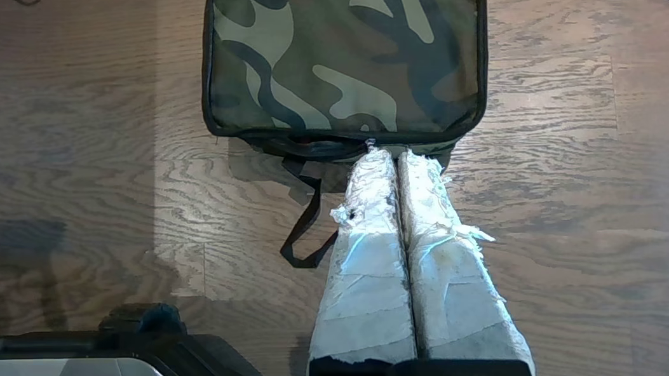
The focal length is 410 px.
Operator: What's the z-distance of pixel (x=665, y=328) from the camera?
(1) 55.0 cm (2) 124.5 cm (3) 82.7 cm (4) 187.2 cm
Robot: 1
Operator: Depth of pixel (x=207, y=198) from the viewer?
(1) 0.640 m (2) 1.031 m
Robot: 1
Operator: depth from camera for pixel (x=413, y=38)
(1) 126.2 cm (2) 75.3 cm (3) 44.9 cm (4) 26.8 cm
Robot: 3
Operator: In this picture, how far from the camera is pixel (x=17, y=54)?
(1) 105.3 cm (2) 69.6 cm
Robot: 2
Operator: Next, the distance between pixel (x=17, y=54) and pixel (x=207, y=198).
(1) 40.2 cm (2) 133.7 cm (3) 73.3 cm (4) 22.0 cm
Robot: 1
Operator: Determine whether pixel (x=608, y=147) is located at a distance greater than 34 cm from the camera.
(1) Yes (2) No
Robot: 1
